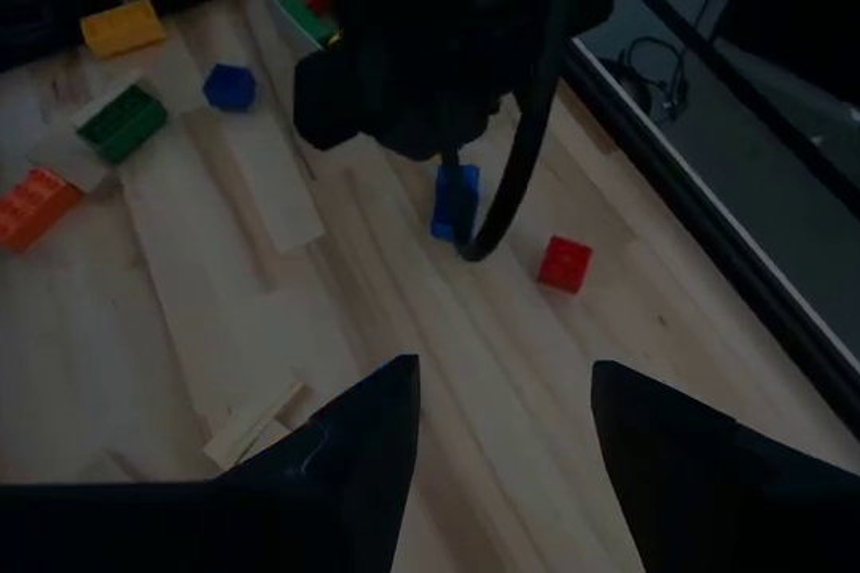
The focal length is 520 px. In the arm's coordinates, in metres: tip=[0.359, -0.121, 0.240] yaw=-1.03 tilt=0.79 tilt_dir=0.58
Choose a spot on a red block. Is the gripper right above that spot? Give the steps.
Red block: pixel (566, 257)
Going straight down, the gripper lands at: (493, 480)
Error right in the image ~ 0.056 m
Error up in the image ~ 0.153 m
Image right, in the arm's axes = (cos(yaw), sin(yaw)) = (cos(-1.03), sin(-1.03)) = (0.515, -0.857)
Image up, in the arm's axes = (-sin(yaw), cos(yaw)) = (0.857, 0.515)
Move = error right * image right + error up * image up = 0.056 * (0.515, -0.857) + 0.153 * (0.857, 0.515) = (0.160, 0.031) m
Goal = tip + move = (0.359, -0.121) + (0.160, 0.031) = (0.519, -0.090) m
Length of the move = sqrt(0.160**2 + 0.031**2) = 0.163 m
Lined up (within 0.02 m)? 0.163 >= 0.02, so no
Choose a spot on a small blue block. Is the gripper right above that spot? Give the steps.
Small blue block: pixel (230, 86)
Going straight down, the gripper lands at: (493, 480)
Error right in the image ~ -0.221 m
Error up in the image ~ 0.316 m
Image right, in the arm's axes = (cos(yaw), sin(yaw)) = (cos(-1.03), sin(-1.03)) = (0.515, -0.857)
Image up, in the arm's axes = (-sin(yaw), cos(yaw)) = (0.857, 0.515)
Move = error right * image right + error up * image up = -0.221 * (0.515, -0.857) + 0.316 * (0.857, 0.515) = (0.157, 0.352) m
Goal = tip + move = (0.359, -0.121) + (0.157, 0.352) = (0.516, 0.231) m
Length of the move = sqrt(0.157**2 + 0.352**2) = 0.385 m
Lined up (within 0.02 m)? 0.385 >= 0.02, so no
